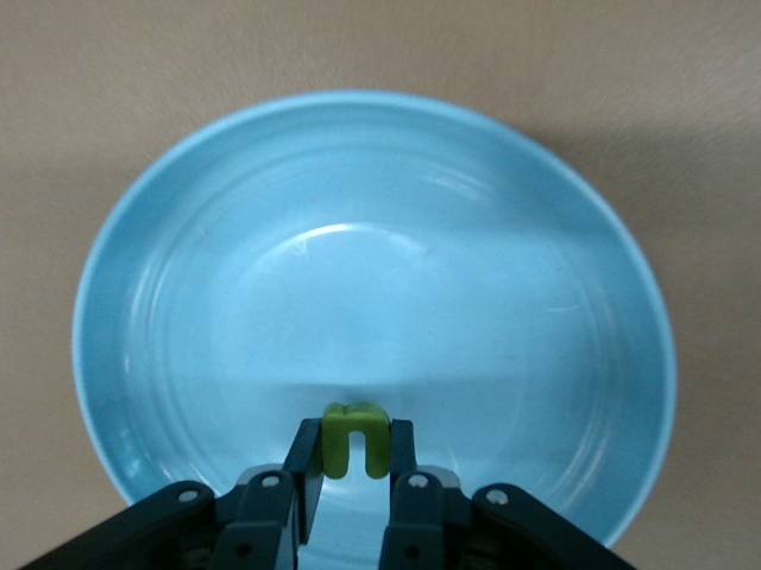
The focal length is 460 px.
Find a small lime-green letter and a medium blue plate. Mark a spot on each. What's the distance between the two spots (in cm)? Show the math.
Small lime-green letter: pixel (338, 447), depth ~ 14.9 cm
Medium blue plate: pixel (239, 273), depth ~ 16.6 cm
Offset across the image ~ 6.8 cm
Depth offset = 16.6 - 14.9 = 1.7 cm
Distance = sqrt(offset across the image**2 + depth offset**2) = sqrt(6.8**2 + 1.7**2) = 7.0 cm
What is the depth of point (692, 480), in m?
0.178
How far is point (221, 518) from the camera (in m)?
0.110
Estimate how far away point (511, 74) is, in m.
0.143
